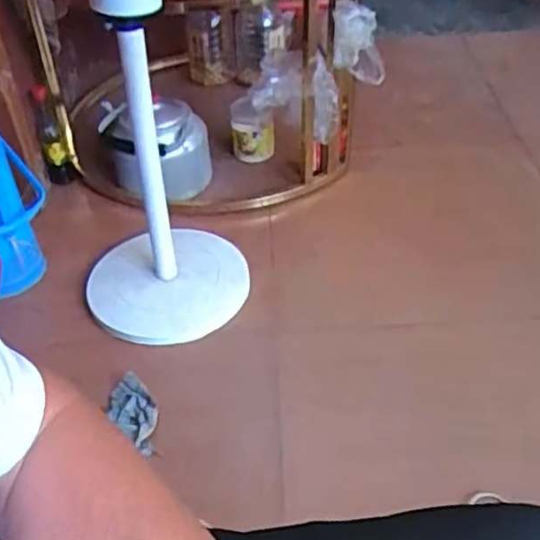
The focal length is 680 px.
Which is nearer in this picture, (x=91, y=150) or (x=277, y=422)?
(x=277, y=422)

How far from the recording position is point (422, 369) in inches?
44.35

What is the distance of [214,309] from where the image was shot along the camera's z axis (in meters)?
1.181

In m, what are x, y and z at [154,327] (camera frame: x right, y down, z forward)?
(-0.201, 0.100, 1.175)

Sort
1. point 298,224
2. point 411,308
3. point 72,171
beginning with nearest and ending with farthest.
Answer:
point 411,308 < point 298,224 < point 72,171

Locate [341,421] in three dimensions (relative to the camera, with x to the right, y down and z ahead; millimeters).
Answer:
(111, 234, 1055)

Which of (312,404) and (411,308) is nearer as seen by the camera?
(312,404)

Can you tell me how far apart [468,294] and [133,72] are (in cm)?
67.8

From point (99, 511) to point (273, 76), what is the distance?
1096mm

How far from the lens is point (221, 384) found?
116.9 cm

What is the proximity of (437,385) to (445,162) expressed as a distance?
25.48 inches

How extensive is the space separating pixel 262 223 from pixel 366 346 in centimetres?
36.6

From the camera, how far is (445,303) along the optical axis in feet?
3.957

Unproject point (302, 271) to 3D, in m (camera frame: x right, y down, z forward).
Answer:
(0.062, 0.004, 1.307)

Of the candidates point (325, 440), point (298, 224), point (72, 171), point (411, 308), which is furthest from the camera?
point (72, 171)

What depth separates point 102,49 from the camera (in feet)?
5.708

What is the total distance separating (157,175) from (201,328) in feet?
0.876

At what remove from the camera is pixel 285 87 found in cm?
131.0

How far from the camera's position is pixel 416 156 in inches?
62.54

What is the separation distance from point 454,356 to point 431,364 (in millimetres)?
41

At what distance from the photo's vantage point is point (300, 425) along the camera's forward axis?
108.4 centimetres

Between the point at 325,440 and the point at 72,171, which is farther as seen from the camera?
the point at 72,171

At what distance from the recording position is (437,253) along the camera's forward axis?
137.8 cm
